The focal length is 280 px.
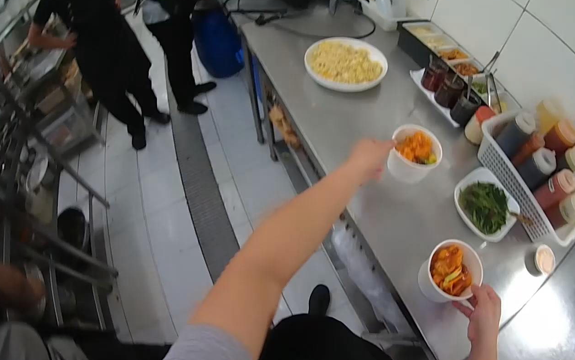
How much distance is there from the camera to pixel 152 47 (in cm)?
145.8

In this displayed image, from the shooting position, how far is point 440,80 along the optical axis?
676 millimetres

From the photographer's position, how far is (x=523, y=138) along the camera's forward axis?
0.46 m

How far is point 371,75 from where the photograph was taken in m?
0.71

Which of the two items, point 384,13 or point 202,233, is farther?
point 202,233

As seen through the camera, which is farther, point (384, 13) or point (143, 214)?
point (143, 214)

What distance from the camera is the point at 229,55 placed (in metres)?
1.90

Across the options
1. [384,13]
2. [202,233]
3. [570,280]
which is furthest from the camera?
[202,233]

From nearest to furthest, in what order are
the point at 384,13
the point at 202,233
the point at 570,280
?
1. the point at 570,280
2. the point at 384,13
3. the point at 202,233

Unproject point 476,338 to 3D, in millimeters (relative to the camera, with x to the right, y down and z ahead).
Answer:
(288, 250, 314)

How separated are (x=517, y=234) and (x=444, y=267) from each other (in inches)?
11.23

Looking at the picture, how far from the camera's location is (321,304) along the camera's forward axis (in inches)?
46.80

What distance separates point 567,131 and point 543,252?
0.30 m

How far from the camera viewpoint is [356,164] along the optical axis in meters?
0.40

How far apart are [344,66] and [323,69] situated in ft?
0.19

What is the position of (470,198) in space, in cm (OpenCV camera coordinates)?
(38.9, 3.5, 50.9)

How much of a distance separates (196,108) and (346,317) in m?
1.69

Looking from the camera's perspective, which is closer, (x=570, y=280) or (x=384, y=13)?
(x=570, y=280)

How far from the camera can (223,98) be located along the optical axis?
2.06m

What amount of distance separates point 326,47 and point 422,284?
683mm

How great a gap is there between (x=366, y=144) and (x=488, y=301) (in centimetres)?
33.1

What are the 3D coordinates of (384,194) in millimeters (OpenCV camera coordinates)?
(206, 30, 576)

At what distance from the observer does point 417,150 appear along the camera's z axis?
53.3 centimetres
